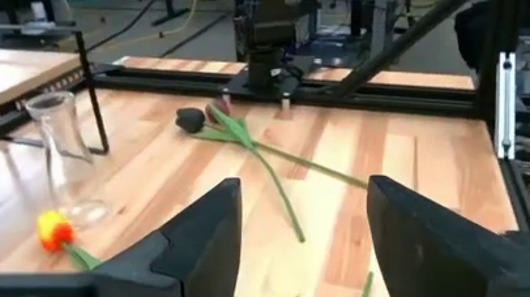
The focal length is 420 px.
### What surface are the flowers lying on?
A light wooden tabletop.

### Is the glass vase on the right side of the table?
No, it's on the left.

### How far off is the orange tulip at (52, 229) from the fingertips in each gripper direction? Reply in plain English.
Along the gripper's own axes, the orange tulip at (52, 229) is offset from the fingertips by 22.6 centimetres left, 18.6 centimetres down and 25.6 centimetres forward.

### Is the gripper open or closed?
Open.

